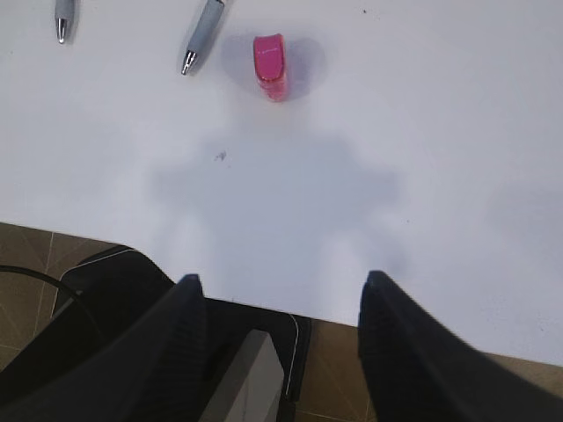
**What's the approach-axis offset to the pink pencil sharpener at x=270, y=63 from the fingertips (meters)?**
0.172m or so.

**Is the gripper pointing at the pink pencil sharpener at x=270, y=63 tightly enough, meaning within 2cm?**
no

